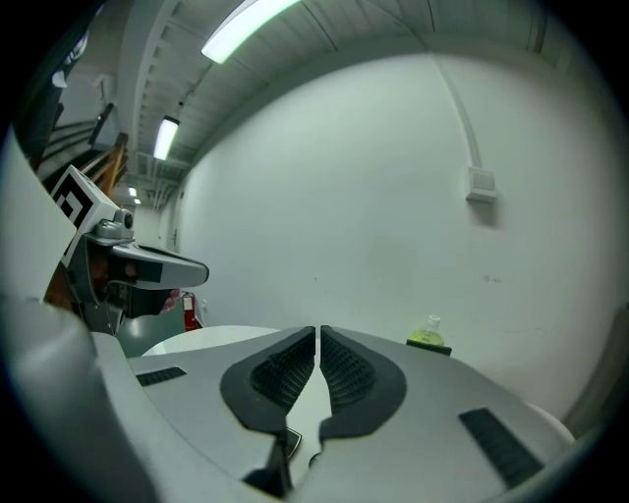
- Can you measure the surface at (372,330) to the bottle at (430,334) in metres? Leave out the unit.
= 0.198
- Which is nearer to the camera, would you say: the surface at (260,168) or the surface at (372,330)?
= surface at (372,330)
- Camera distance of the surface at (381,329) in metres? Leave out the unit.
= 0.448
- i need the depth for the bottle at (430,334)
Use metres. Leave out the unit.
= 0.304
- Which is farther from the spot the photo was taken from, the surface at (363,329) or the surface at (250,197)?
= surface at (250,197)
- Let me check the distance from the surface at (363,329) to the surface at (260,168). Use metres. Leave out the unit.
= 1.004
